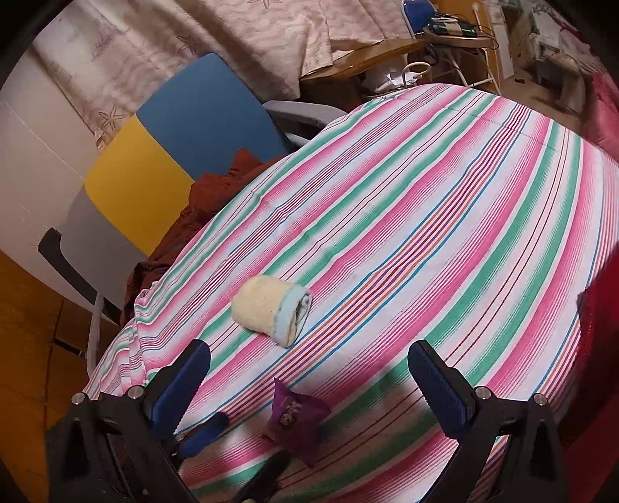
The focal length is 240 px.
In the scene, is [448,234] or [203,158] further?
[203,158]

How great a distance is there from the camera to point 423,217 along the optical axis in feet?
0.702

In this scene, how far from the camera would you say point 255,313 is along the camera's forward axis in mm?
210

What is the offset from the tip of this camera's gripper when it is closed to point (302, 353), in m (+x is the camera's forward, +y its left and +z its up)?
(0.079, 0.006, -0.038)

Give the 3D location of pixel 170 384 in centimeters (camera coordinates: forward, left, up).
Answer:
(7.2, 5.3, -4.3)

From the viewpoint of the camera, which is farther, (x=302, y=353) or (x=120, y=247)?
(x=120, y=247)

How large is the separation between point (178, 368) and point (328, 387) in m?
0.133

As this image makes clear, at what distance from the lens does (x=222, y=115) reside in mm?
680

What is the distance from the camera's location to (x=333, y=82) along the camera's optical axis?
22.70 inches

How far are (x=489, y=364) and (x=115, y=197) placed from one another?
1.100 meters

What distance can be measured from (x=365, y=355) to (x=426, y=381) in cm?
9.5

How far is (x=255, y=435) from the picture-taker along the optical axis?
0.183 m

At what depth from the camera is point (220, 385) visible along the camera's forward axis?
0.757 ft

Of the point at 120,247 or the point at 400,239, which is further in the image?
the point at 120,247

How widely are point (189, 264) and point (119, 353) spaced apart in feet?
0.932

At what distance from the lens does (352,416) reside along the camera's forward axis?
0.517 feet

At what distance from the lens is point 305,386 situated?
19.0cm

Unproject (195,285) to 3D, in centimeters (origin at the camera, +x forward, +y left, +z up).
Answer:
(34.2, 17.5, -2.2)

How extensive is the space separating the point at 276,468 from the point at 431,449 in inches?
5.18

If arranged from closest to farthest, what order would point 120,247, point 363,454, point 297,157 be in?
point 363,454 < point 297,157 < point 120,247

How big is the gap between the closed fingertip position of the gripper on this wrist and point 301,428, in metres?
0.077

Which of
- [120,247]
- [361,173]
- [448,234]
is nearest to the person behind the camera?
[448,234]

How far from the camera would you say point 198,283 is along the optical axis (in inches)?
13.40

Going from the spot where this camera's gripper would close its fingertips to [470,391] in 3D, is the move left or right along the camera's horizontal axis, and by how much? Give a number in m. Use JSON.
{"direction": "right", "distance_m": 0.058}

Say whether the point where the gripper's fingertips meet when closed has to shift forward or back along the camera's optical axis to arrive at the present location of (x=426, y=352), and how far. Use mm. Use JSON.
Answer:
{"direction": "back", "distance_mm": 35}

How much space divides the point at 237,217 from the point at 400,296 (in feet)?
0.930

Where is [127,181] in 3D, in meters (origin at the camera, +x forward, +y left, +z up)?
(0.664, 0.685, 0.342)
